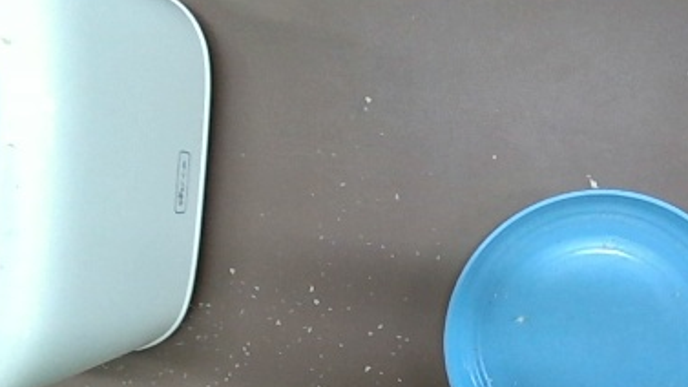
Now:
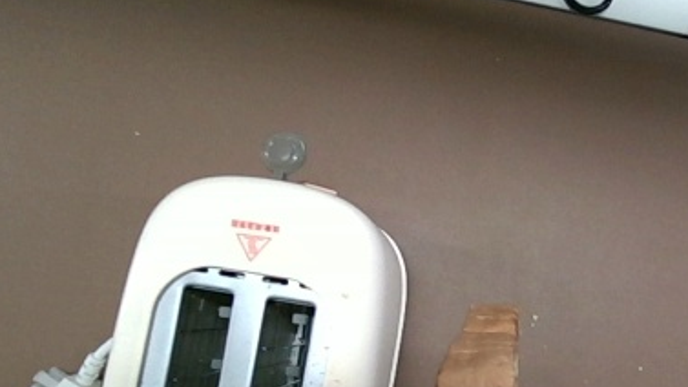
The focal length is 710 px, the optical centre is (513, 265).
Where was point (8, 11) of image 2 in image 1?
out of view
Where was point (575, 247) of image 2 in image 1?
[415, 15]
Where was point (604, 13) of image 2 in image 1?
out of view
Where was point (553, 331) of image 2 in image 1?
[392, 116]
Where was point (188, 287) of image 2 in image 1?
out of view
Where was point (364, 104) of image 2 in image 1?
out of view
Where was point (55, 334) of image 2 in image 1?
out of view
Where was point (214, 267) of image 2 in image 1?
out of view
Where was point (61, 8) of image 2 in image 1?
out of view
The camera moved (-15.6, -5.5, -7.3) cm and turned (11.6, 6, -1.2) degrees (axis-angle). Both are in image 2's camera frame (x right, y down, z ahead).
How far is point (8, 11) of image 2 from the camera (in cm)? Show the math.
Match in image 1: out of view, so can't triangulate
Depth ≈ 51.0 cm
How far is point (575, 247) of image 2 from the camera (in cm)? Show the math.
Match in image 1: (415, 15)
Lens distortion: small
With the camera's turn undone = (415, 15) rotated by (-11.6, -6, 1.2) degrees = (348, 162)
Parallax in x = 348 - 575 = -227 px
Pixels from centre = 348 - 513 = -165 px
Depth = (focal length · move right - pixels from centre · move ahead) / parallax = (710 · (-15.6) - (-165) · (-7.3)) / (-227) = (-11076 - 1204.5) / (-227) = -12280.5 / (-227) = 54.1 cm
